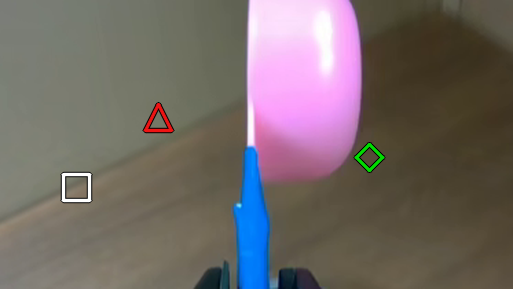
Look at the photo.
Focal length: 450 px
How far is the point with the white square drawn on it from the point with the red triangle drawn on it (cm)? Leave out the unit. 15.0
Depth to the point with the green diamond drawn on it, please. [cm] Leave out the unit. 54.9
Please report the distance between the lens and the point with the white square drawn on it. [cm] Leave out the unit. 61.7
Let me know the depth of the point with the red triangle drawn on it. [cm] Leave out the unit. 61.0
